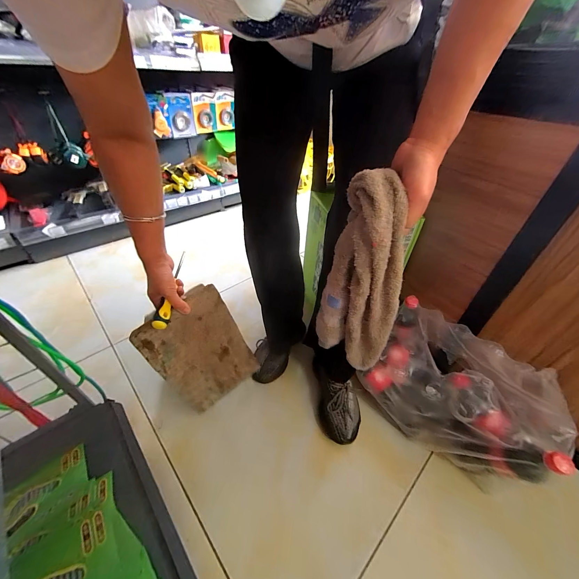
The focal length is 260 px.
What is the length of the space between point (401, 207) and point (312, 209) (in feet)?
1.583

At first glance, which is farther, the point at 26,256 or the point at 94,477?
the point at 26,256

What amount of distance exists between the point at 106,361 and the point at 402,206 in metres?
0.876

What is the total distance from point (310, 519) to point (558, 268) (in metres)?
0.682

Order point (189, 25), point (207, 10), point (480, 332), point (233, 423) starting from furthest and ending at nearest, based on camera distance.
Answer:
1. point (189, 25)
2. point (233, 423)
3. point (480, 332)
4. point (207, 10)

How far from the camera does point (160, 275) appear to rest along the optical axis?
472 millimetres

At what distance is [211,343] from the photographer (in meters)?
0.576

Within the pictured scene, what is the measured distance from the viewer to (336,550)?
1.492 feet

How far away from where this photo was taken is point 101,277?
106.5 cm

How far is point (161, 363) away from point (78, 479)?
203 millimetres

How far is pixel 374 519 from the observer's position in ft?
1.611

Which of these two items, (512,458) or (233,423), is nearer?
(512,458)

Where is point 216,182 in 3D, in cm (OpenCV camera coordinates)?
(-41.6, -61.2, 148.0)

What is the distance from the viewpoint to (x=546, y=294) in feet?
1.678

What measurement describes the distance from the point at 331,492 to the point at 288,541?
0.388 feet

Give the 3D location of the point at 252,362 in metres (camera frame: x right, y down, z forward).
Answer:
(-0.091, 0.181, 0.636)

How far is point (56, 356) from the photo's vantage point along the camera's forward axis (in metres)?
0.438

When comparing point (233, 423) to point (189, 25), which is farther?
point (189, 25)

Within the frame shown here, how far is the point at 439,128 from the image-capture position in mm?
285

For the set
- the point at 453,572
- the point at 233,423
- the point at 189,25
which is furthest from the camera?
the point at 189,25

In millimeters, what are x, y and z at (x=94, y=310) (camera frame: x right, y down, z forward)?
(-714, 76, 945)

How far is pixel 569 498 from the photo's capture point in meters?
0.539

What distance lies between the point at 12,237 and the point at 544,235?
5.503 ft
